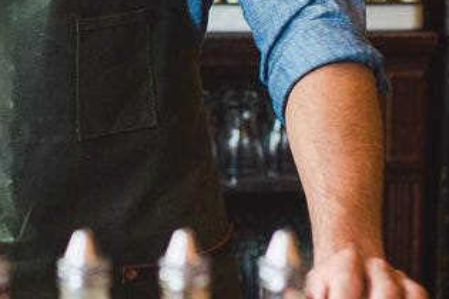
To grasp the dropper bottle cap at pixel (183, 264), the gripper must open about 0.03 m.
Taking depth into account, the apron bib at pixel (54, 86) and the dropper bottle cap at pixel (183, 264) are 0.77 m apart.
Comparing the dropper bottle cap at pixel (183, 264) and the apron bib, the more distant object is the apron bib.
